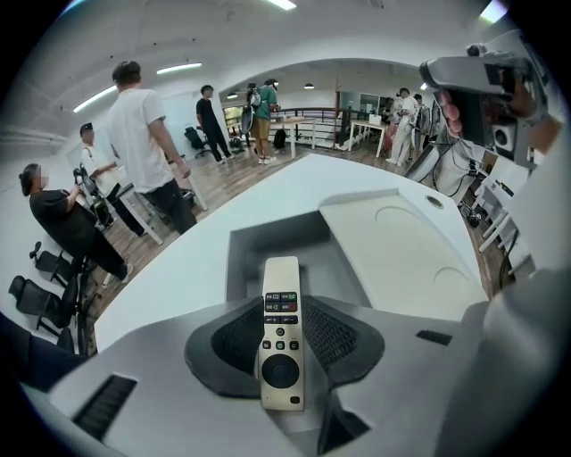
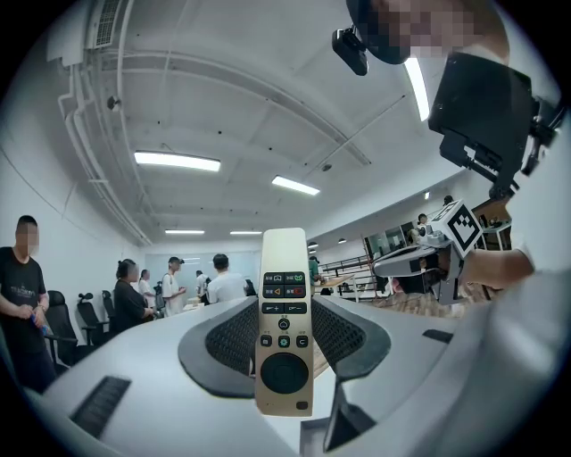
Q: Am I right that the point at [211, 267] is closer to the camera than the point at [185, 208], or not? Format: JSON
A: {"answer": false}
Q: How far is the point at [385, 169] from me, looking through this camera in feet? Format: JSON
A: {"answer_ft": 8.8}
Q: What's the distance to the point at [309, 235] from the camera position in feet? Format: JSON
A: {"answer_ft": 15.3}
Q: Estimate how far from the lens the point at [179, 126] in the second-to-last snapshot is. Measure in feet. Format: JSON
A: {"answer_ft": 10.2}
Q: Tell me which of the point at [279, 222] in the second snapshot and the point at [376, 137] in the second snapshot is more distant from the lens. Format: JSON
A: {"answer": "point at [279, 222] in the second snapshot"}
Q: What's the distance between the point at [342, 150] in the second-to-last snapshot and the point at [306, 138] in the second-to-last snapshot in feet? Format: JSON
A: {"answer_ft": 3.6}
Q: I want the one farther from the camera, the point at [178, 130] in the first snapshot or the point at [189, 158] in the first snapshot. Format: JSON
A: {"answer": "point at [189, 158] in the first snapshot"}
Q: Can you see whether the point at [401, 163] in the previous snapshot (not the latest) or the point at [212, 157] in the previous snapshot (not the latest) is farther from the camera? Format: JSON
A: {"answer": "point at [212, 157] in the previous snapshot (not the latest)"}
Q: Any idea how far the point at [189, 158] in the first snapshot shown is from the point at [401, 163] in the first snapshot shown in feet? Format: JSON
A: {"answer_ft": 20.6}
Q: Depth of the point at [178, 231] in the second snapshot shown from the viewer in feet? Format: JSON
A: {"answer_ft": 11.5}
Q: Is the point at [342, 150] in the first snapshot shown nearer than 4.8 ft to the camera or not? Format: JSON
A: {"answer": false}
